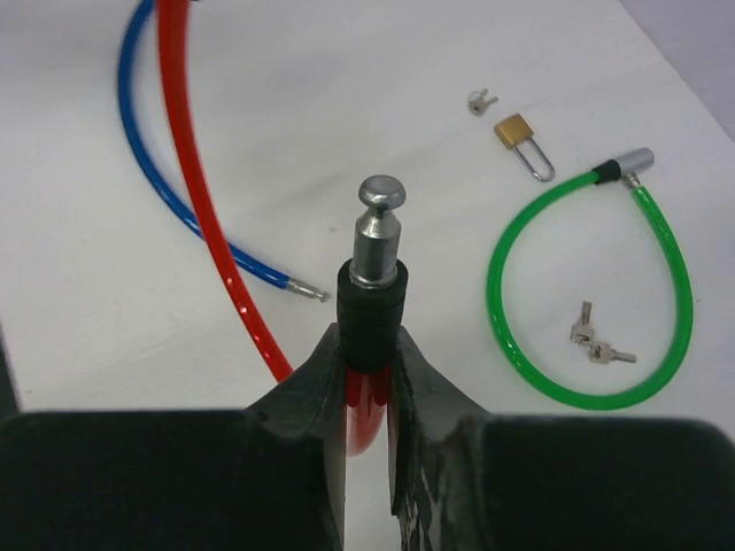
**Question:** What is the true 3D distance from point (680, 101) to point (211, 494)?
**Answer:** 60.3 cm.

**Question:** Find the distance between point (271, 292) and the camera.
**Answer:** 36.7 cm.

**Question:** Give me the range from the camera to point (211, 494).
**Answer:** 3.2 cm.

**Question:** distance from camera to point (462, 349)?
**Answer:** 36.8 cm.

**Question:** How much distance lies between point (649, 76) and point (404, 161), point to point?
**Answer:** 30.4 cm.

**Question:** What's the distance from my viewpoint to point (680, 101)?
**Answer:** 48.0 cm.

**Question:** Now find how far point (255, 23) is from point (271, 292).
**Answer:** 29.0 cm.

